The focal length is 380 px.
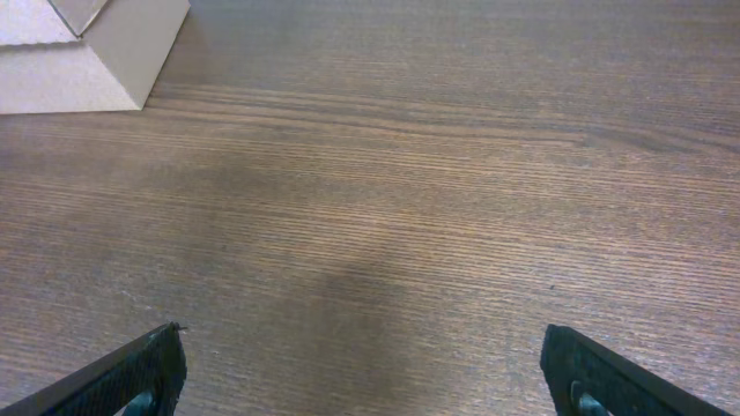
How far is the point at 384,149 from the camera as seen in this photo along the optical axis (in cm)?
24.5

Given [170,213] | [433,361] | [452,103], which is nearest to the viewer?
[433,361]

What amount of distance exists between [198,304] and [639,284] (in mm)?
228

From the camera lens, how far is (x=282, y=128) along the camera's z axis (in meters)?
0.26

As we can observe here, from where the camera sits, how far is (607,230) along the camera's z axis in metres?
0.20

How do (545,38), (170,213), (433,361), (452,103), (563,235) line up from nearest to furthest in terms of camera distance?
(433,361) → (563,235) → (170,213) → (452,103) → (545,38)

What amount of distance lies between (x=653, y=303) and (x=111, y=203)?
0.31 m

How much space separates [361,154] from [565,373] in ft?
0.60

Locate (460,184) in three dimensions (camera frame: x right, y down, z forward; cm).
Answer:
(5.7, -1.4, 22.6)

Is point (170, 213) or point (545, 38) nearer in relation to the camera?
point (170, 213)

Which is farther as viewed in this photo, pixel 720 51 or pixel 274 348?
pixel 720 51

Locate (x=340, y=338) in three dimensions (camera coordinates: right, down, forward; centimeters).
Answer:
(-1.3, 6.5, 18.5)

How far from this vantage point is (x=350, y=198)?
227 millimetres

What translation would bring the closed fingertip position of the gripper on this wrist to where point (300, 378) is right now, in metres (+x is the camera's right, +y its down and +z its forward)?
(-0.031, 0.046, 0.081)

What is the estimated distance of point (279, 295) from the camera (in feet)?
0.65

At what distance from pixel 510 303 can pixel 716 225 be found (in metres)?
0.12

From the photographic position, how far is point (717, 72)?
26.0 centimetres

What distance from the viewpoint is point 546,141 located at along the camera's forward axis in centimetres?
23.9

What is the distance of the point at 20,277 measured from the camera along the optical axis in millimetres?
215

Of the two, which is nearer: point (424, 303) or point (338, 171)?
point (424, 303)

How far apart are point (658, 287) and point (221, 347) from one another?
0.725 ft

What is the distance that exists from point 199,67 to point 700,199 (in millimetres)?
356

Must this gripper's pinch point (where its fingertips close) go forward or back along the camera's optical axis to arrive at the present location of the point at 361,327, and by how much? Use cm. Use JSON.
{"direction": "forward", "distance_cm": 9.2}

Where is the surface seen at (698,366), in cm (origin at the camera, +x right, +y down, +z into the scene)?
(14.9, 7.2, 16.7)

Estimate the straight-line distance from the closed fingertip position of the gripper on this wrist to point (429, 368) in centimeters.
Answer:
9.4

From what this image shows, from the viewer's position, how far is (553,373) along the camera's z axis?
0.09m

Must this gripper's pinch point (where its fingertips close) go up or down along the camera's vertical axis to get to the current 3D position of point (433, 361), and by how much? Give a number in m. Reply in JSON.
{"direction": "down", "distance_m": 0.038}
